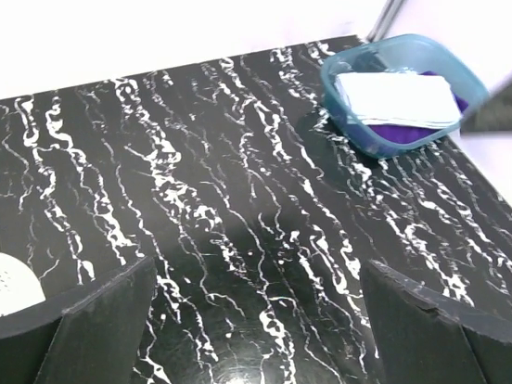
the white perforated basket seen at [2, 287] L-R distance from jaws:
left 301 millimetres
end effector to the white perforated basket axial:
129 millimetres
